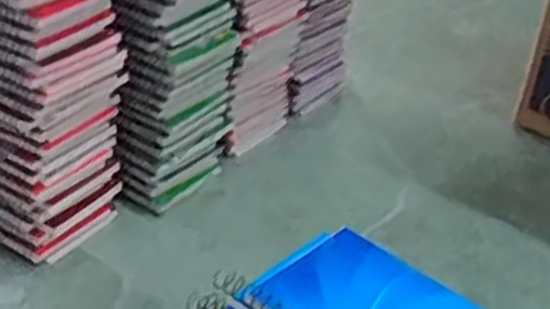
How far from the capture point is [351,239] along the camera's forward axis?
1.555ft

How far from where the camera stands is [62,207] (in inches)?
25.75

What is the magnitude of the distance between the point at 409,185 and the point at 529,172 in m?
0.145

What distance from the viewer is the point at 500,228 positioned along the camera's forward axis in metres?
0.740

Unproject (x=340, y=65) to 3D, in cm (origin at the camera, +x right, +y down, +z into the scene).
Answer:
(7.0, -9.7, 95.0)

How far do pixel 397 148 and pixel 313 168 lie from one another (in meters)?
0.113

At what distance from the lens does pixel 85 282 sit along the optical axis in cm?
64.1

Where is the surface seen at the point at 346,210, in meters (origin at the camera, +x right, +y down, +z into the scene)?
(0.058, 0.046, 0.711)

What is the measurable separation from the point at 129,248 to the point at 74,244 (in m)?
0.044

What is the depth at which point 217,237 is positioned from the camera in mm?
684

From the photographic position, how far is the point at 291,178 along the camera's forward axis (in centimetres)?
71.9

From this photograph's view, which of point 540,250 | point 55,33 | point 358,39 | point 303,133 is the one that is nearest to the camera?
point 55,33

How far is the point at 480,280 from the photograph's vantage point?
26.77 inches

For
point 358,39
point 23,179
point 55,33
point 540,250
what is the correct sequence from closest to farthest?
point 55,33, point 23,179, point 540,250, point 358,39

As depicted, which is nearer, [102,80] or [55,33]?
[55,33]

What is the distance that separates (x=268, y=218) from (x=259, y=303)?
25.1 cm

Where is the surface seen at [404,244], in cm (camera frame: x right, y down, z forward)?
(10.1, 7.1, 68.8)

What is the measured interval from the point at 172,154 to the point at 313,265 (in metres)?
0.287

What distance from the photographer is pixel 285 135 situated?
2.762 feet

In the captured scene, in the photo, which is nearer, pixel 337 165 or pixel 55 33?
pixel 55 33

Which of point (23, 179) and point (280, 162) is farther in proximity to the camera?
point (280, 162)

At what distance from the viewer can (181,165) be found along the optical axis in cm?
72.5

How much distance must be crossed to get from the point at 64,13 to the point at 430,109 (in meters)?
0.436
